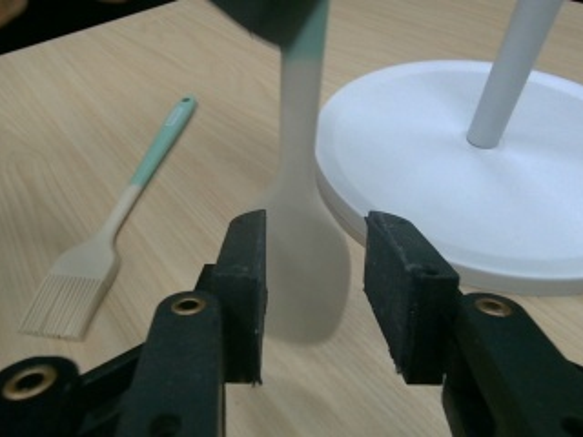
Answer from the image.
Q: Tell me how far into the scene the brush at pixel 112,233 sits, measured from the camera. In millimetres, please.
A: 213 millimeters
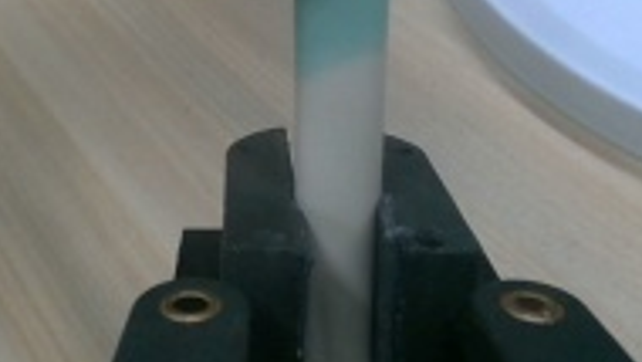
Q: Tell me how far into the scene pixel 116,201 sits, measured from the camera. In millimetres, please.
A: 161 millimeters
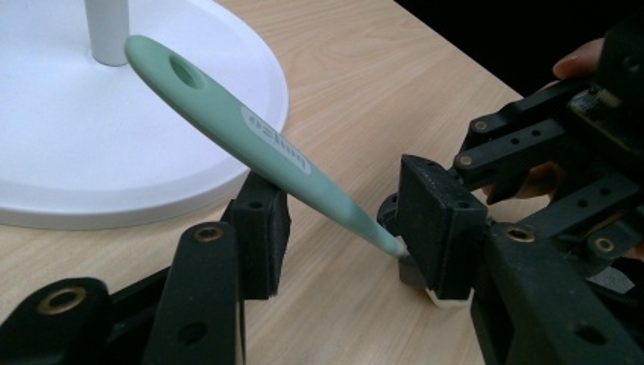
Q: Tell me how far into the scene pixel 482,73 sits, measured from the camera. In millimetres, please.
A: 415 millimeters
